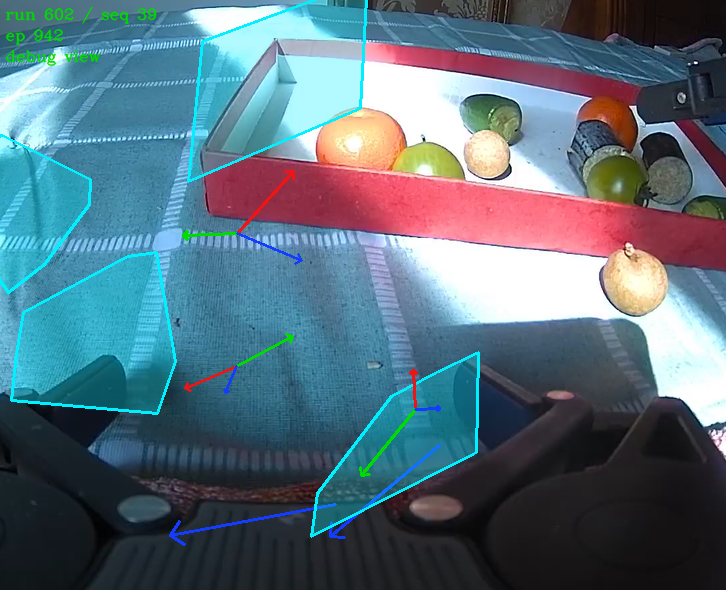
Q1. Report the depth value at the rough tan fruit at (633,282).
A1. approximately 18.4 cm

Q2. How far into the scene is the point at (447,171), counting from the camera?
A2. approximately 20.8 cm

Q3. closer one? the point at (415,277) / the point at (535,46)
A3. the point at (415,277)

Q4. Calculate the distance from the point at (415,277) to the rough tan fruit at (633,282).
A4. approximately 9.3 cm

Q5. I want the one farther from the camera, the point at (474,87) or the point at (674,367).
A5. the point at (474,87)

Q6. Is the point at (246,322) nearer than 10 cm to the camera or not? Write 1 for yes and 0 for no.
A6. 0

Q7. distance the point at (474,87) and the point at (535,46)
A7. approximately 27.5 cm

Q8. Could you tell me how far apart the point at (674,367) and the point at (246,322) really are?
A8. approximately 17.2 cm

